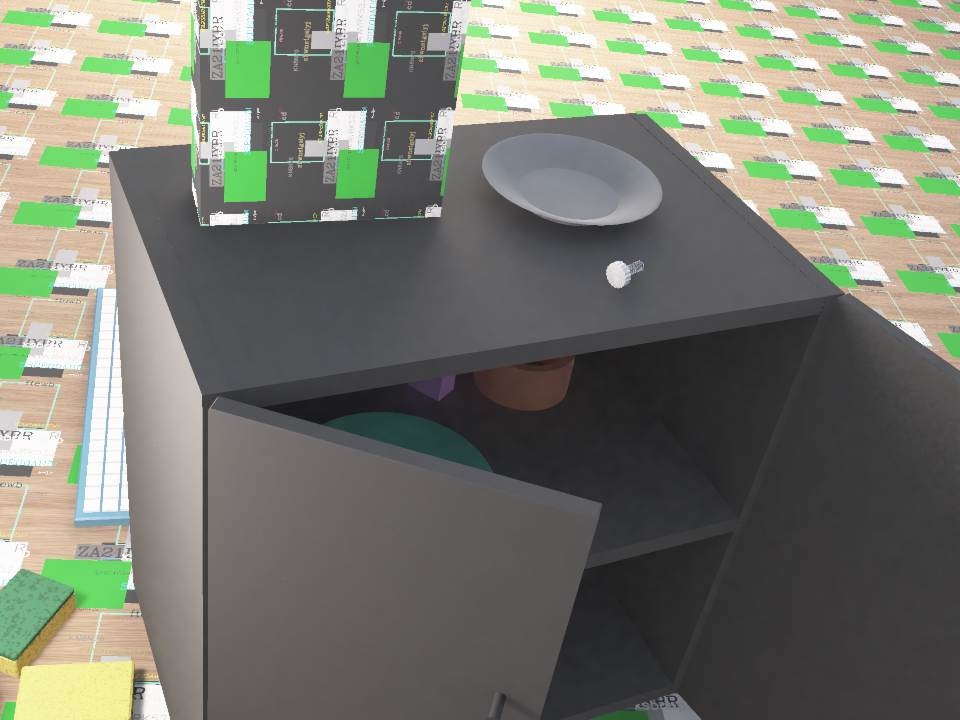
**In terms of depth, which comes first from the camera: the sponge at 30,617 or the plate at 572,179? Format: JSON**
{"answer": "plate"}

**Estimate, in the real 3D scene, the distance from the bolt at 622,273 to the plate at 572,179. I need it in centimetres. Format: JSON**
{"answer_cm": 15.5}

**quick q: pixel 824,167 farther from cam than the bolt at 622,273? Format: JSON**
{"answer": true}

**Has pixel 504,286 got more than 200 cm of space between it and the camera? Format: JSON**
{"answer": false}

